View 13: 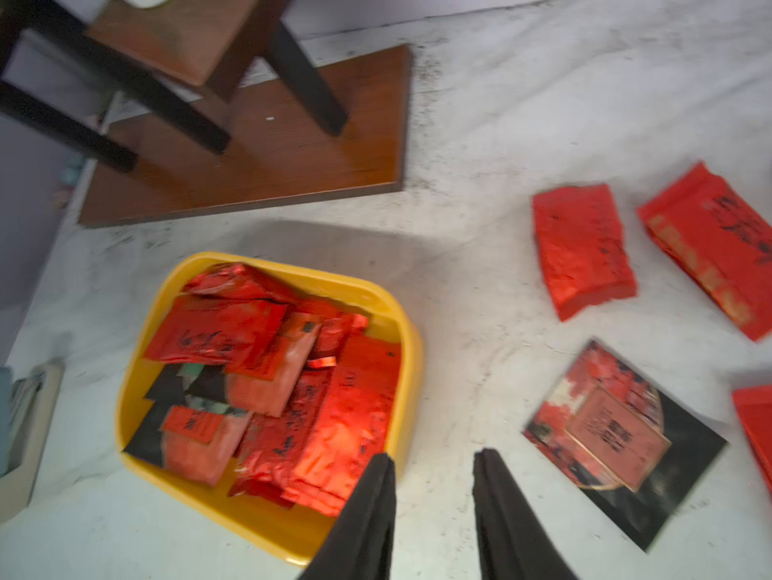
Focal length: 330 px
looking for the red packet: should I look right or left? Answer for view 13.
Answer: Right.
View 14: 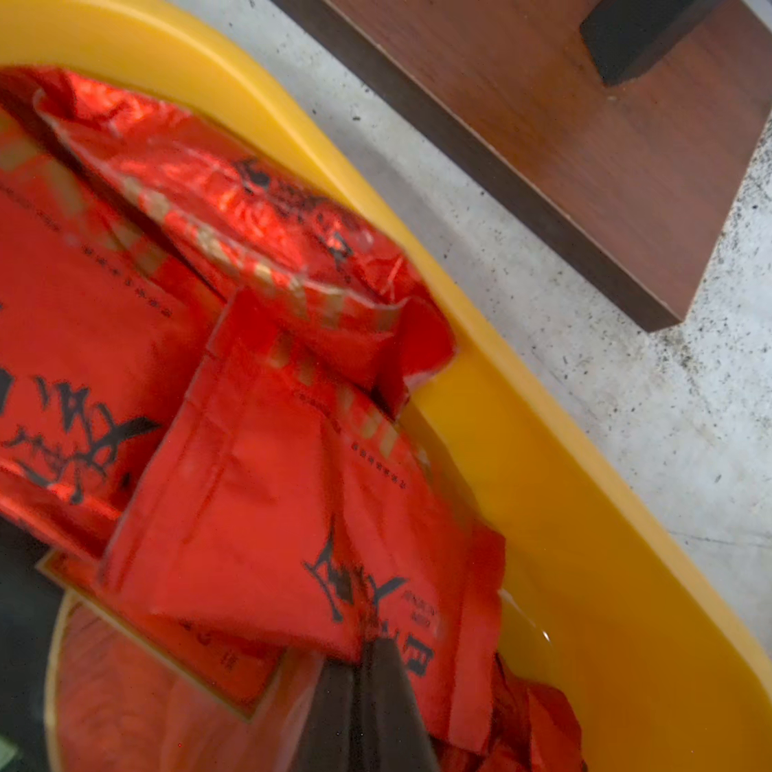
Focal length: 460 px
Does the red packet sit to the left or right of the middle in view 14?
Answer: Left.
